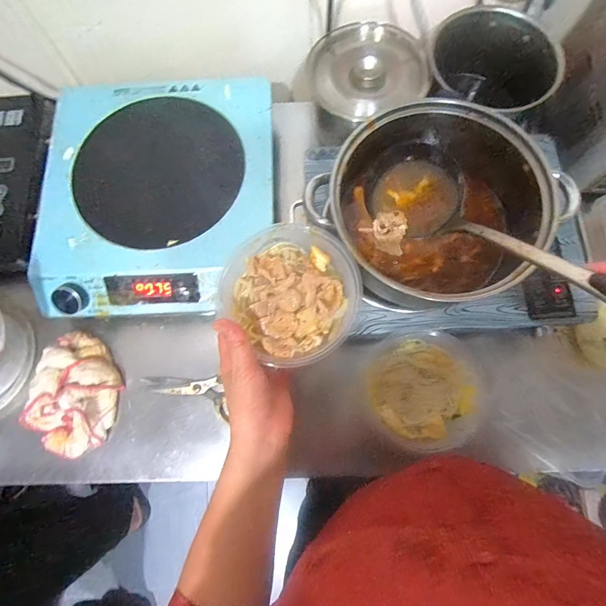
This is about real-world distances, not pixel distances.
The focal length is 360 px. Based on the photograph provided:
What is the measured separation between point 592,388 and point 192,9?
34.00 inches

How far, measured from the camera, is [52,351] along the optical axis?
496mm

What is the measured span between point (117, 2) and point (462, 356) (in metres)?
0.766

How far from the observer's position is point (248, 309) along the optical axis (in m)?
0.374

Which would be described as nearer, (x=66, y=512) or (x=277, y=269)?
(x=277, y=269)

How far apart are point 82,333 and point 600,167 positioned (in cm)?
76.6

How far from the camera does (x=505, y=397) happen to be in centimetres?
49.9

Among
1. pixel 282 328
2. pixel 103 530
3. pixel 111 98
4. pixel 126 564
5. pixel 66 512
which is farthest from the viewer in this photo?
pixel 126 564

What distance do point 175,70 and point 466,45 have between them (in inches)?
20.08

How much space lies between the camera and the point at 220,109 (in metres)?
0.539

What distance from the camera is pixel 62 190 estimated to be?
0.506m

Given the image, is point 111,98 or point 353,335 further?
point 111,98

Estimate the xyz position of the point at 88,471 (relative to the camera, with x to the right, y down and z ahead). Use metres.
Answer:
(-0.289, 0.228, 0.487)

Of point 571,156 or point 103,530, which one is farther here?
point 103,530

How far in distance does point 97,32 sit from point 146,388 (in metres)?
0.589

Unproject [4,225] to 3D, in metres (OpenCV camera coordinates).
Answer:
(-0.451, -0.117, 0.545)

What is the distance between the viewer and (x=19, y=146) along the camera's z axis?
567 millimetres

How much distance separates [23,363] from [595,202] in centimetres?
85.4

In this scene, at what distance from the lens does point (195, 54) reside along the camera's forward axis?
2.187ft

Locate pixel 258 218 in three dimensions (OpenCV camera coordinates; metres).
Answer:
(-0.062, -0.116, 0.495)

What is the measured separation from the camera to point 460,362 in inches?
18.14

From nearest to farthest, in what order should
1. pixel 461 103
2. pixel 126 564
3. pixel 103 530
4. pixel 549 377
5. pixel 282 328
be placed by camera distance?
pixel 282 328 → pixel 461 103 → pixel 549 377 → pixel 103 530 → pixel 126 564

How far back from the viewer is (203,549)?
296 mm
